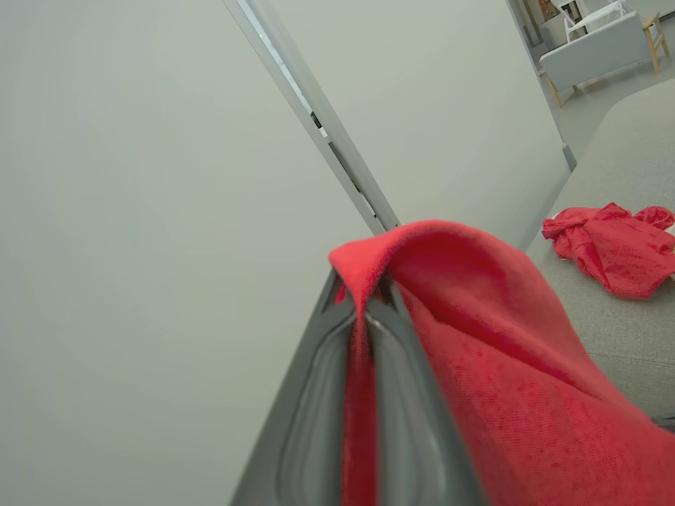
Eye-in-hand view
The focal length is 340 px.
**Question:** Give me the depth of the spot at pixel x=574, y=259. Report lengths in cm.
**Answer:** 53 cm.

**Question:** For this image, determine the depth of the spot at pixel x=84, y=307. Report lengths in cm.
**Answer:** 50 cm.

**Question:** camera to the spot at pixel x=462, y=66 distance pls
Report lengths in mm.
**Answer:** 980 mm.

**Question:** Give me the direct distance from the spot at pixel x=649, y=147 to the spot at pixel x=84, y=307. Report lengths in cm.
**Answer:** 112 cm.

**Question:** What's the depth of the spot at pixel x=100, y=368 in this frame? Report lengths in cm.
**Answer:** 51 cm.

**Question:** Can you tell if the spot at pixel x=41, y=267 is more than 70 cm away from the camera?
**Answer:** Nope.

